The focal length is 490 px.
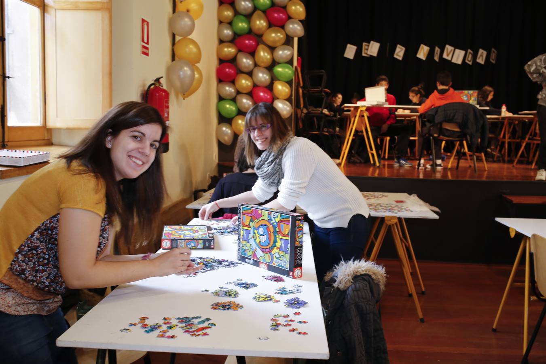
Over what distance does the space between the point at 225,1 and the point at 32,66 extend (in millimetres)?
3060

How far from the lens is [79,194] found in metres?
1.25

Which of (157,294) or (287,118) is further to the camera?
(287,118)

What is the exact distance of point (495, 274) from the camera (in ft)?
14.4

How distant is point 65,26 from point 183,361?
2272 mm

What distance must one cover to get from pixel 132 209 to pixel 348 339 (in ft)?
2.53

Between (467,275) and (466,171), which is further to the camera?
(466,171)

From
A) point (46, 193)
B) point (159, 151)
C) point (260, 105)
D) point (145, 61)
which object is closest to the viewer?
point (46, 193)

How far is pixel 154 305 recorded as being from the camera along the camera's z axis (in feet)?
4.57

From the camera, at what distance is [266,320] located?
1304 mm

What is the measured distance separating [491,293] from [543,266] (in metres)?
1.60

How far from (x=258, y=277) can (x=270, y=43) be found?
459 centimetres

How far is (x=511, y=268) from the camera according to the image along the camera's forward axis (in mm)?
4586

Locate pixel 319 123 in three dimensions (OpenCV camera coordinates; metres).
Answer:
(0.76, -0.97, 8.10)

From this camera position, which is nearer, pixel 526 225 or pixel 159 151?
pixel 159 151

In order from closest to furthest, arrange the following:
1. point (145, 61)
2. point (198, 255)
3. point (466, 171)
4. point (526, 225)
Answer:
point (198, 255), point (526, 225), point (145, 61), point (466, 171)

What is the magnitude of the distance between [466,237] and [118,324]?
4.13 metres

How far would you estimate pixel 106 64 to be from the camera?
3318 millimetres

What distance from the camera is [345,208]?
2.35 meters

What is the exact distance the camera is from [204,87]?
5367mm

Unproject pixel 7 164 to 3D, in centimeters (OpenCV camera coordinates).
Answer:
(-130, -9, 240)

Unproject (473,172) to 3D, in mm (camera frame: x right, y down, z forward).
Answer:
(2285, -104, 5609)

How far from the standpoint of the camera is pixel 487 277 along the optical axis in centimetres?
432
